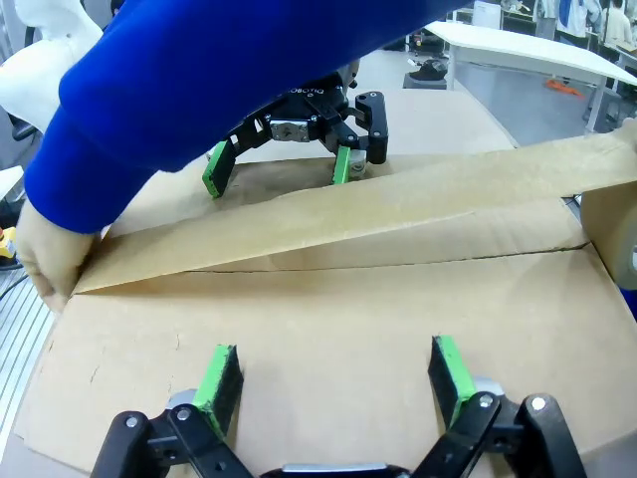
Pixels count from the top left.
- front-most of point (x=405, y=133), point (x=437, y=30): point (x=405, y=133)
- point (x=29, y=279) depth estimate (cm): 55
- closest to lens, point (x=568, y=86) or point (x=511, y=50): point (x=511, y=50)
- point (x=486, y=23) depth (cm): 343
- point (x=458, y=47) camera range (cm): 113
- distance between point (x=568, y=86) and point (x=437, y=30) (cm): 337
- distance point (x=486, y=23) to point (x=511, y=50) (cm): 334
